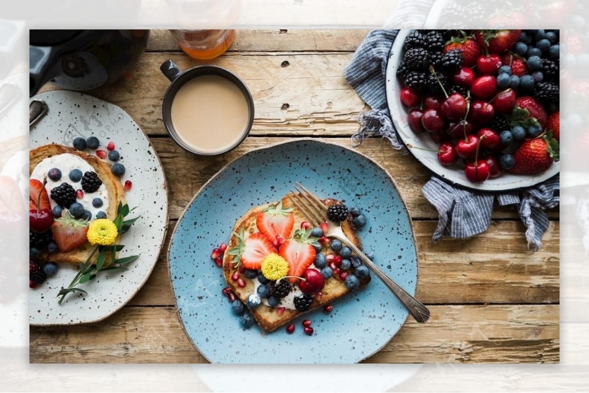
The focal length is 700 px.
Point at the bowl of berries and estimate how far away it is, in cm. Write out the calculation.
Position in the image: (478, 105)
Edges: (389, 55), (558, 149)
Span in the image = √((558 - 389)² + (149 - 55)²) = 193 px
True span ≈ 20.7 cm
Depth = focal length × true span / span in the image = 700 × 20.7 / 193 = 75.1 cm
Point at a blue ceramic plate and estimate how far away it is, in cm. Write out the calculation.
Position in the image: (269, 185)
Edges: (175, 293), (409, 221)
Span in the image = √((409 - 175)² + (293 - 221)²) = 245 px
True span ≈ 27.2 cm
Depth = focal length × true span / span in the image = 700 × 27.2 / 245 = 77.7 cm
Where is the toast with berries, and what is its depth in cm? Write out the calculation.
Position in the image: (270, 256)
Edges: (226, 250), (367, 282)
Span in the image = √((367 - 226)² + (282 - 250)²) = 145 px
True span ≈ 15.9 cm
Depth = focal length × true span / span in the image = 700 × 15.9 / 145 = 76.8 cm
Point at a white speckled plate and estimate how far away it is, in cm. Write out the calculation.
Position in the image: (140, 196)
Edges: (99, 320), (106, 103)
Span in the image = √((106 - 99)² + (320 - 103)²) = 217 px
True span ≈ 24.1 cm
Depth = focal length × true span / span in the image = 700 × 24.1 / 217 = 77.7 cm
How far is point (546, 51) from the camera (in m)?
0.74
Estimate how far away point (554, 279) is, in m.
0.80
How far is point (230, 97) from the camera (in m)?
0.76
